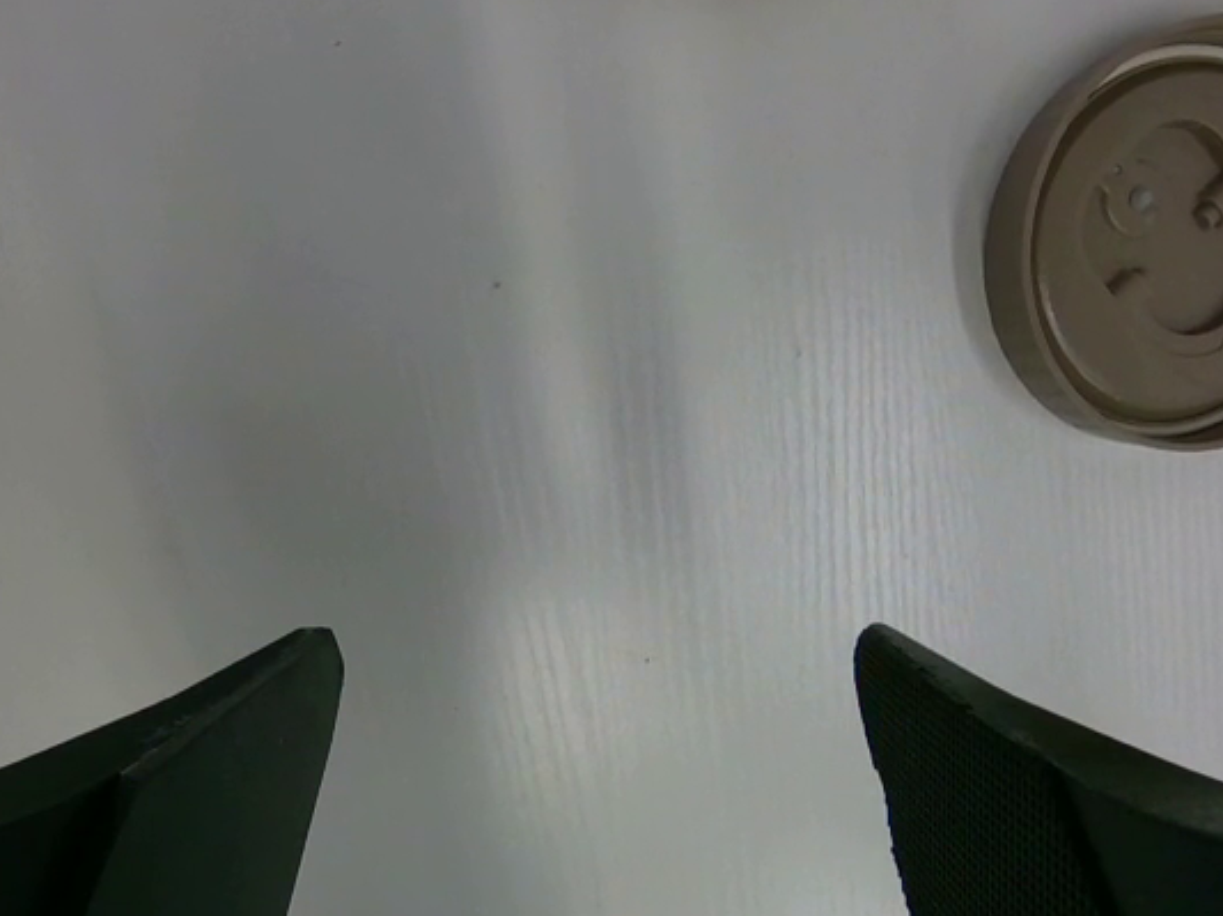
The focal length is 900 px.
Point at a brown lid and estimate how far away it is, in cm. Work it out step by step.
Position in the image: (1146, 246)
Edges: (1144, 40), (1144, 441)
Span in pixels = 441 - 40 = 401 px
Actual span ≈ 10.9 cm
Distance = focal length · actual span / span in pixels = 900 · 10.9 / 401 = 24.5 cm
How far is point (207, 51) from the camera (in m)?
0.214
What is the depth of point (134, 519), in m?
0.230
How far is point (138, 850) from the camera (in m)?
0.087
